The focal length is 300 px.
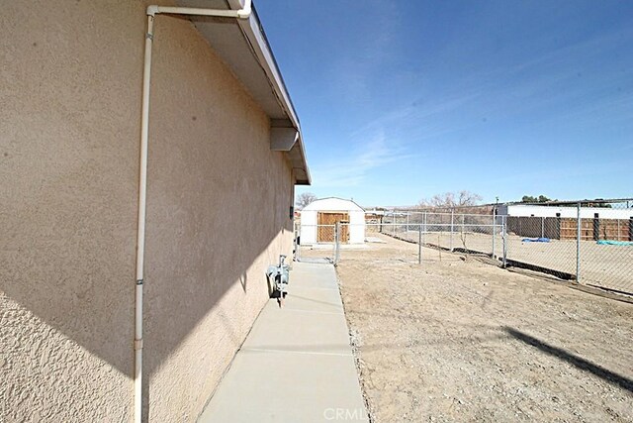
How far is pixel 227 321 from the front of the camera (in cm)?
300

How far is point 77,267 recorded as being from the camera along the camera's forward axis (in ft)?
3.67

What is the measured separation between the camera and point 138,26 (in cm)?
145

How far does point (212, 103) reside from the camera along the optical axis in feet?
7.77

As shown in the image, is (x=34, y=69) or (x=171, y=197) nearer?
(x=34, y=69)

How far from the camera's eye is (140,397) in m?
1.47

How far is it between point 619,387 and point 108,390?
4.44 metres

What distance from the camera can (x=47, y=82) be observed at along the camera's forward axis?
0.99 metres

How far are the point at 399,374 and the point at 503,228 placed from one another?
376 inches

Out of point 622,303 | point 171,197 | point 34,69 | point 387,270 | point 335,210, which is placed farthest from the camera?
point 335,210

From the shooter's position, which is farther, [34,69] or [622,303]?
[622,303]

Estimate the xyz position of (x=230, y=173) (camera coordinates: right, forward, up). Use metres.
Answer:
(-0.84, 2.90, 0.37)

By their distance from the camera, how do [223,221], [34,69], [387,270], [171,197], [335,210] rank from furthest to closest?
1. [335,210]
2. [387,270]
3. [223,221]
4. [171,197]
5. [34,69]

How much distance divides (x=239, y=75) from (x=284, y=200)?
5106 mm

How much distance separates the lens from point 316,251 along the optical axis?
16297mm

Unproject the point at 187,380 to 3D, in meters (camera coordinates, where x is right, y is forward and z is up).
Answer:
(-0.90, 2.06, -1.17)

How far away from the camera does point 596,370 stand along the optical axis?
3.35 m

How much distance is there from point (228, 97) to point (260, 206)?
194 centimetres

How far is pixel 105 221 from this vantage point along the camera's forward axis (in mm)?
1251

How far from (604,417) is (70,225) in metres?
4.07

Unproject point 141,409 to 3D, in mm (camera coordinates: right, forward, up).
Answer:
(-881, 1496, -998)

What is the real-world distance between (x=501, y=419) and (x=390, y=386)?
3.11 feet
